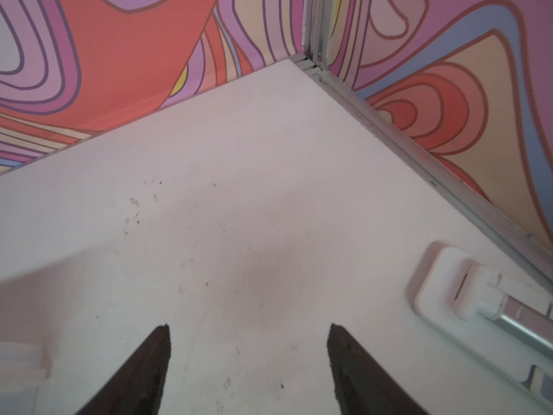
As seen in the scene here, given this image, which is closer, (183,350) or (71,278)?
(183,350)

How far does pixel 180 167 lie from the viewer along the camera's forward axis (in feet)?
0.964

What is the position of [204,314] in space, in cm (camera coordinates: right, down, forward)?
(-6.5, 9.0, 20.3)

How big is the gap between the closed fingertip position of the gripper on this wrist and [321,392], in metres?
0.122

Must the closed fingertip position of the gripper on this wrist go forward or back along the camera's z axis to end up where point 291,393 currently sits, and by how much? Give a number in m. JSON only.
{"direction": "forward", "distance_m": 0.082}

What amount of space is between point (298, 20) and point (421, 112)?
253 millimetres

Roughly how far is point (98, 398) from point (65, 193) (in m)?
0.333

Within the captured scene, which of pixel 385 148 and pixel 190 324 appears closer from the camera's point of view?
pixel 190 324

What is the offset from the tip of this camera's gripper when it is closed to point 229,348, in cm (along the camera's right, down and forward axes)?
(-2.6, 5.9, 9.6)

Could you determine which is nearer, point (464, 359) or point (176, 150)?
point (464, 359)

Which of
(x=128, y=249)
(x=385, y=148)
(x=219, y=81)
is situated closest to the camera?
(x=128, y=249)

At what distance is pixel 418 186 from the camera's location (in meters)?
0.266

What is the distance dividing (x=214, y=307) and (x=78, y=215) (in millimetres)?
211

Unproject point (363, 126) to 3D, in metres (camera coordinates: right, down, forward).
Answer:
(0.108, -0.097, 0.315)

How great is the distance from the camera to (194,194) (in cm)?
27.0

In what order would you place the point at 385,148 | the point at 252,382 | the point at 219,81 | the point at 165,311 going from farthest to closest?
the point at 219,81, the point at 385,148, the point at 165,311, the point at 252,382

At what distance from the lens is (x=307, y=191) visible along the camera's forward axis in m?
0.268

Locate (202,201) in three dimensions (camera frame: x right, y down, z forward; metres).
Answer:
(-0.089, -0.007, 0.265)

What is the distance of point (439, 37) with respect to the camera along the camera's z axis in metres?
0.283

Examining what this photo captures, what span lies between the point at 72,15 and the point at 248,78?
24.6cm

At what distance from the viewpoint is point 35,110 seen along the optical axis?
30.2 centimetres

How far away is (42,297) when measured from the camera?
0.209m

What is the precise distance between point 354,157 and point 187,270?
22.2cm

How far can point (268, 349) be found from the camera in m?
0.190

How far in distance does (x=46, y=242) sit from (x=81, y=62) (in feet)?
0.786

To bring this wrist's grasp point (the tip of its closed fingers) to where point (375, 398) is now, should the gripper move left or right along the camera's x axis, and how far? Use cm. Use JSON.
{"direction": "right", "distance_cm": 4.0}

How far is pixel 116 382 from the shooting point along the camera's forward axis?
0.196 ft
